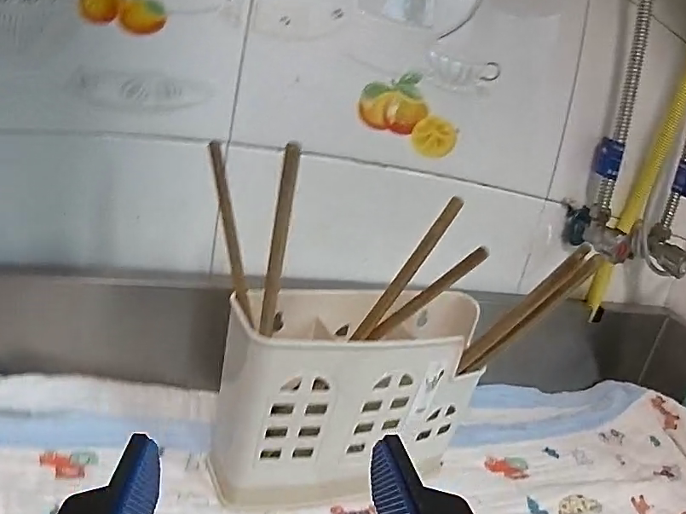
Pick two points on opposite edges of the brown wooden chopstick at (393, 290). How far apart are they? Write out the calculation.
Actual size ≈ 10.2 cm
Edges: (357, 340), (460, 199)
Apparent size = √((460 - 357)² + (340 - 199)²) = 175 px
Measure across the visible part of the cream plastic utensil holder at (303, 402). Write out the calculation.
Actual size ≈ 15.5 cm
Edges: (345, 291), (345, 499)
Apparent size = 499 - 291 = 208 px
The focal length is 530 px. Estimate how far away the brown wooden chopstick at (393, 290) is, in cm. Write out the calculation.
Distance = focal length · actual size / apparent size = 530 · 10.2 / 175 = 30.9 cm
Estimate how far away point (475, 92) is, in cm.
41.2
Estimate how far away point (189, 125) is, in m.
0.378
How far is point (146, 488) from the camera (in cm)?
10.7
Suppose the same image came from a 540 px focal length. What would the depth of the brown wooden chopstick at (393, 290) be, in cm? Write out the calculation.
Distance = focal length · actual size / apparent size = 540 · 10.2 / 175 = 31.5 cm
